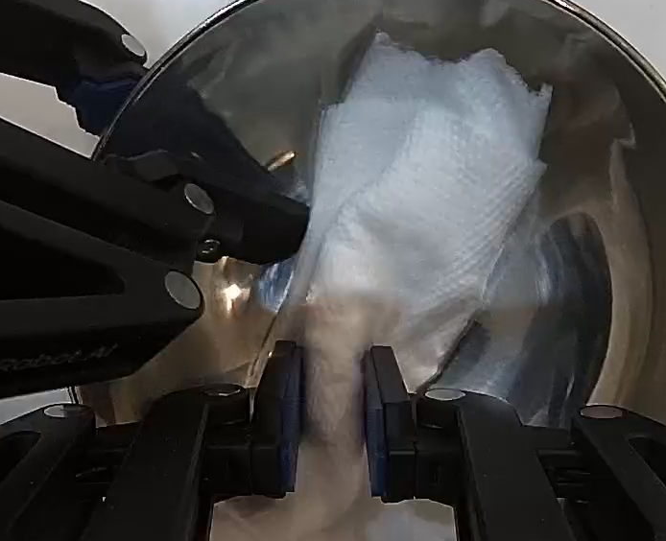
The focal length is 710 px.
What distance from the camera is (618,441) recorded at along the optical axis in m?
0.082

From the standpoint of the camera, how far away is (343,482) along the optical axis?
0.432 ft

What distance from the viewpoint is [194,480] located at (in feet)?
0.246

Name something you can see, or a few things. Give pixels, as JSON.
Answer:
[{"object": "bowl", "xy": [654, 217]}, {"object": "paper towel", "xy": [424, 178]}]

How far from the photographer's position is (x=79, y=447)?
0.084 meters

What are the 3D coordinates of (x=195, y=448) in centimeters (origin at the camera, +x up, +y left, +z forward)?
(-2.1, 1.6, 8.2)

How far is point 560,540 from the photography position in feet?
0.205

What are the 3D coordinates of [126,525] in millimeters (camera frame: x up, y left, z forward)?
(-25, 20, 65)

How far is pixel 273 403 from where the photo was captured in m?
0.107

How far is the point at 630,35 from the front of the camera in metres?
0.194

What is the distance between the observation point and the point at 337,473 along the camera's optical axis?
131 mm
